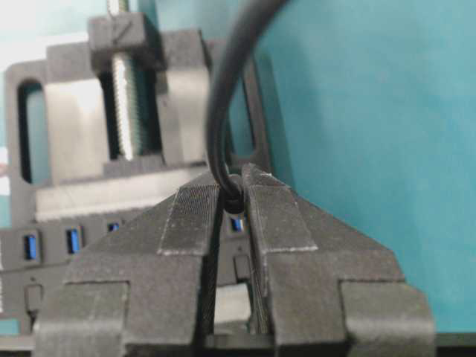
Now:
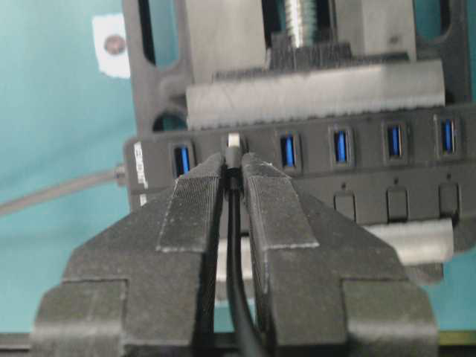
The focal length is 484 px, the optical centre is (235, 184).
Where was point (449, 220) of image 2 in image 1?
[244, 284]
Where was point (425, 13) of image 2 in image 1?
[241, 139]
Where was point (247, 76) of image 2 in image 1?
[85, 181]
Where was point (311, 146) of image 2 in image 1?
hidden
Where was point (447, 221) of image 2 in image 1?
[242, 285]
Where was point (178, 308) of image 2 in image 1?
on the gripper
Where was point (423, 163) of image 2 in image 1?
[220, 239]
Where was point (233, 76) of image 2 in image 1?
[75, 181]
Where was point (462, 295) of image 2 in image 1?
out of view
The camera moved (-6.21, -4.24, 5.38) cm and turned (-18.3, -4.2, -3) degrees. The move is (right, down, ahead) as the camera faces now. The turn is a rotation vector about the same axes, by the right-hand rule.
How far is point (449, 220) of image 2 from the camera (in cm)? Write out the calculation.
Same point in image 1: (244, 284)
Lens distortion: small
Without the rotation = (244, 284) rotated by (18.3, 4.2, 3) degrees = (278, 129)
Shift in x = 278 - 449 = -171 px
Pixels from centre = 278 - 235 = 43 px
Depth = (focal length · move right - pixels from centre · move ahead) / shift = (484 · (-6.21) - 43 · 5.38) / (-171) = (-3005.64 - 231.34) / (-171) = -3236.98 / (-171) = 18.9 cm
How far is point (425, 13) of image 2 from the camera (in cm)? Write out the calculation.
Same point in image 1: (241, 139)
Lens distortion: small
Without the rotation = (241, 139) rotated by (18.3, 4.2, 3) degrees = (286, -27)
Shift in x = 286 - 425 = -139 px
Pixels from centre = 286 - 235 = 51 px
Depth = (focal length · move right - pixels from centre · move ahead) / shift = (484 · (-6.21) - 51 · 5.38) / (-139) = (-3005.64 - 274.38) / (-139) = -3280.02 / (-139) = 23.6 cm
